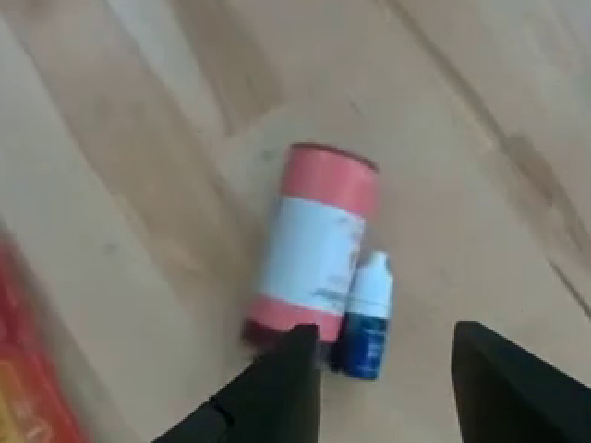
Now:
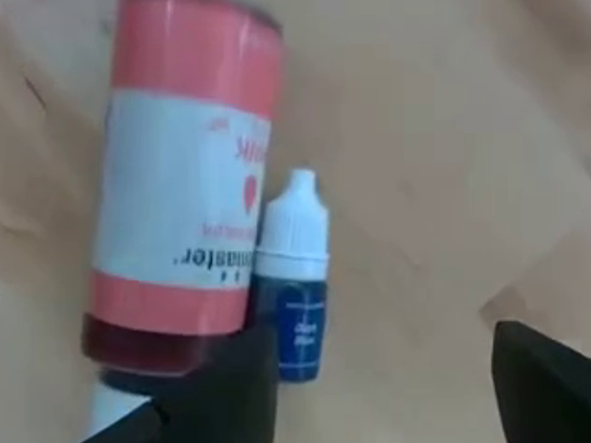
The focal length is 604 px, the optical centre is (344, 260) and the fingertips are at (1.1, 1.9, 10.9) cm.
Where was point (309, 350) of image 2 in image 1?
[374, 361]
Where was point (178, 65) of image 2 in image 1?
[321, 186]
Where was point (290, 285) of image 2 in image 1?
[367, 318]
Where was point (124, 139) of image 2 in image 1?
[288, 223]
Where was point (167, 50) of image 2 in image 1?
[316, 178]
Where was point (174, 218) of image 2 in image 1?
[311, 269]
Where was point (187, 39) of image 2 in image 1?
[328, 173]
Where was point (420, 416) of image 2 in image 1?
[439, 417]
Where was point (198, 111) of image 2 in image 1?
[331, 212]
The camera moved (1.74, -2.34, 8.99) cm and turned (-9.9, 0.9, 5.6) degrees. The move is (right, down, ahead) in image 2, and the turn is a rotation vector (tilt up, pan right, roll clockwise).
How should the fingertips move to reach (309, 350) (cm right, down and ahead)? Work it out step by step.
In image 1: (374, 361)
Lens distortion: small
Without the rotation = (374, 361) rotated by (9.9, -0.9, -5.6) degrees = (369, 253)
Parallax in y = 253 - 350 = -97 px
Pixels from centre = 253 - 260 = -7 px
Depth = (focal length * move down - pixels from centre * move ahead) / parallax = (604 * (-2.34) - (-7) * 8.99) / (-97) = (-1413.36 - (-62.93)) / (-97) = -1350.43 / (-97) = 13.9 cm
Right of the camera = (x - centre x) * depth / focal length = (309 - 344) * 13.9 / 604 = -0.8 cm
Down from the camera = (y - centre y) * depth / focal length = (350 - 260) * 13.9 / 604 = 2.1 cm
Offset = (right, down, depth) - fingertips = (-0.8, 2.1, 13.9) - (1.1, 1.9, 10.9) = (-1.9, 0.2, 3.0) cm
Between the fingers? no
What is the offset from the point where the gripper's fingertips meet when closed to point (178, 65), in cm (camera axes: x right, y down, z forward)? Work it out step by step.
In image 1: (321, 186)
Lens distortion: small
Without the rotation = (321, 186) rotated by (9.9, -0.9, -5.6) degrees = (298, 80)
Parallax in x = 298 - 178 = 120 px
Pixels from centre = 298 - 344 = -46 px
Depth = (focal length * move right - pixels from centre * move ahead) / parallax = (604 * 1.74 - (-46) * 8.99) / 120 = (1050.96 - (-413.54)) / 120 = 1464.5 / 120 = 12.2 cm
Right of the camera = (x - centre x) * depth / focal length = (178 - 344) * 12.2 / 604 = -3.4 cm
Down from the camera = (y - centre y) * depth / focal length = (65 - 260) * 12.2 / 604 = -3.9 cm
Offset = (right, down, depth) - fingertips = (-3.4, -3.9, 12.2) - (1.1, 1.9, 10.9) = (-4.5, -5.8, 1.3) cm
Between the fingers? no
